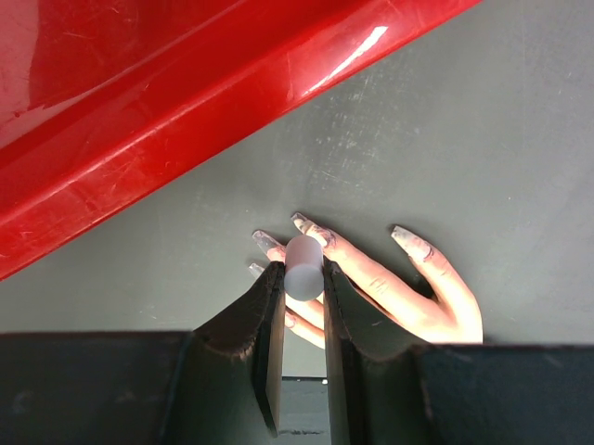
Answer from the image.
What's the as-the-crow-flies distance from the brush handle at column 303, row 266 to the surface at column 473, row 273?

15.8 cm

Depth reading at the nails at column 304, row 222?

18.8 cm

The brush handle at column 303, row 266 closer than the surface at column 208, row 212? (Y/N)

Y

Work out how far the surface at column 380, row 217 is from the camera's viewpoint.

20.0 cm

